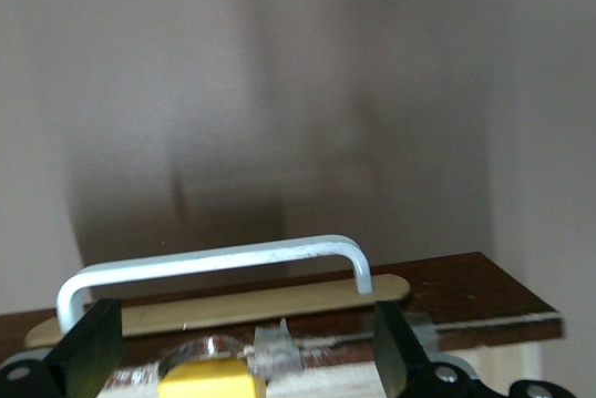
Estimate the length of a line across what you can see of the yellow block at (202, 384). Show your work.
Actual size ~ 5.4 cm
Opposite edges: (158, 384), (264, 384)
Size in pixels = 264 - 158 = 106 px
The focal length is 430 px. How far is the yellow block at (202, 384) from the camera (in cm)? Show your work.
Depth = focal length * actual size / size in pixels = 430 * 5.4 / 106 = 21.9 cm
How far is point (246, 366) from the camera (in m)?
0.21
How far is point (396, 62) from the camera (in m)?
0.35
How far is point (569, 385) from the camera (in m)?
0.40
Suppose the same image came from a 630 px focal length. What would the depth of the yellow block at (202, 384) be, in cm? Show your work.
Depth = focal length * actual size / size in pixels = 630 * 5.4 / 106 = 32.1 cm
